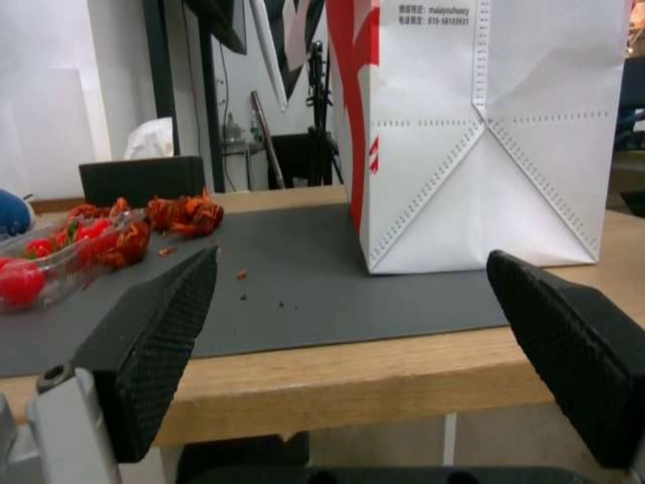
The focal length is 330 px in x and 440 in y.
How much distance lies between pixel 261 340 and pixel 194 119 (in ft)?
3.684

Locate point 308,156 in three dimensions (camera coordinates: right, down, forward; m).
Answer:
(-0.120, -0.527, 2.689)

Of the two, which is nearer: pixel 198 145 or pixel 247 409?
pixel 247 409

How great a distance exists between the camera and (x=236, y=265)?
34.2cm

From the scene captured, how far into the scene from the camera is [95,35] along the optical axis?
75.4 centimetres

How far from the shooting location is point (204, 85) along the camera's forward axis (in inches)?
49.84

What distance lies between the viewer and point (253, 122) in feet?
9.226

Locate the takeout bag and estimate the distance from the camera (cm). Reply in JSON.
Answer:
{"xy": [484, 134], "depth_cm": 26.4}

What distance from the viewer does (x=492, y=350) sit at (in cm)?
18.5

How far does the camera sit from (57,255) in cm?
28.5

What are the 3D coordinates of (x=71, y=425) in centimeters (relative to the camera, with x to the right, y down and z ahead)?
(-4.8, 2.6, 6.1)

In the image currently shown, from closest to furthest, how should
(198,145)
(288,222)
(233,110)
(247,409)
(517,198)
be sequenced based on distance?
(247,409)
(517,198)
(288,222)
(198,145)
(233,110)

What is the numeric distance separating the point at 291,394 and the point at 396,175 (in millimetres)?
161

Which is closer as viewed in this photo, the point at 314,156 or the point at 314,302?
the point at 314,302

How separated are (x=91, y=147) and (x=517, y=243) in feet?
2.864

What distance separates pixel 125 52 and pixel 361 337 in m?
0.956

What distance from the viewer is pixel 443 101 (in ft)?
0.856

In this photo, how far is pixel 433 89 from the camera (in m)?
0.259
